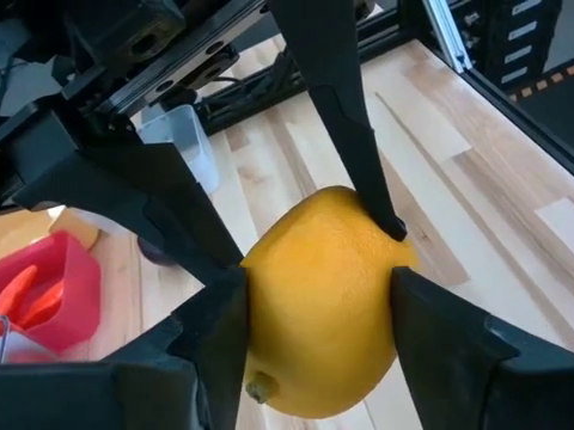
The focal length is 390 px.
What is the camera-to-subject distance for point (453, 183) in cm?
41.6

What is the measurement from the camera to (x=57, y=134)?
0.108m

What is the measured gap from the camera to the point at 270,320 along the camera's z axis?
0.319 feet

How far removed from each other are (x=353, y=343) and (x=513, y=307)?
0.296 metres

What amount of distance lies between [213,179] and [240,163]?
0.049 metres

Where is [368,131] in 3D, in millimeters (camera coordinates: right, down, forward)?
(23, -23, 107)

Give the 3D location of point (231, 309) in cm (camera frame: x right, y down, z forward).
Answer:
(-1.2, 2.0, 8.0)

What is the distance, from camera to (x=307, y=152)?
0.510 m

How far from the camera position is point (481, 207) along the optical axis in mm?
391

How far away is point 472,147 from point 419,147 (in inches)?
2.27

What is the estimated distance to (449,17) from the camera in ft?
1.652

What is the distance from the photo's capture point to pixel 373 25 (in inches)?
23.49

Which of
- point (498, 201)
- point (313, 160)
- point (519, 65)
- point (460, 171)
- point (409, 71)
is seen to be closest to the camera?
point (498, 201)

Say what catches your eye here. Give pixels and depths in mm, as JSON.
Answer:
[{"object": "lemon", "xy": [323, 298], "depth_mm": 95}]

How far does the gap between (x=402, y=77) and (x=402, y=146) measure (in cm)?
13.1

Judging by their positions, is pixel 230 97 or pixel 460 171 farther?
pixel 230 97

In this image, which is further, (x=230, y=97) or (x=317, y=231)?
(x=230, y=97)

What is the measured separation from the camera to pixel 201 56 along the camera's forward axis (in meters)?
0.120
